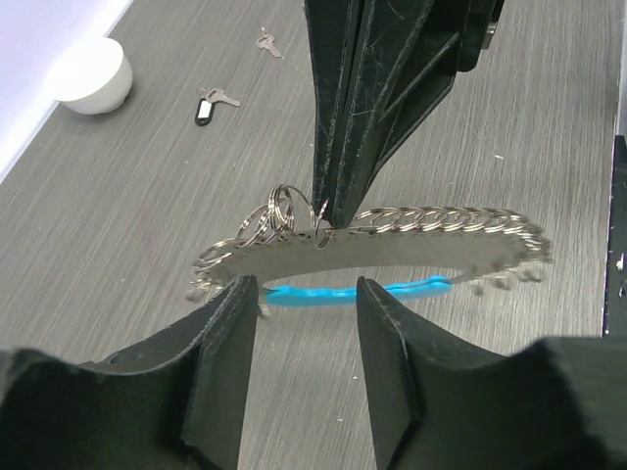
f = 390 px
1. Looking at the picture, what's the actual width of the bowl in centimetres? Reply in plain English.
Width-wise, the bowl comes in at 10.4cm.
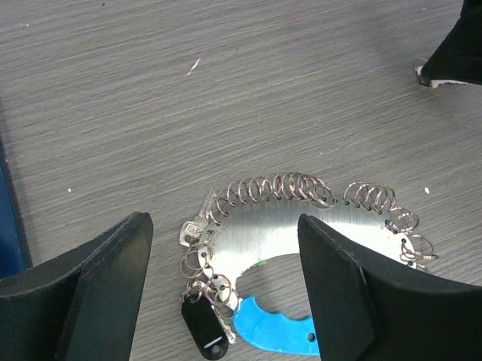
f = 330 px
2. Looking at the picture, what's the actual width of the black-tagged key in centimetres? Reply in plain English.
Width-wise, the black-tagged key comes in at 2.1cm.
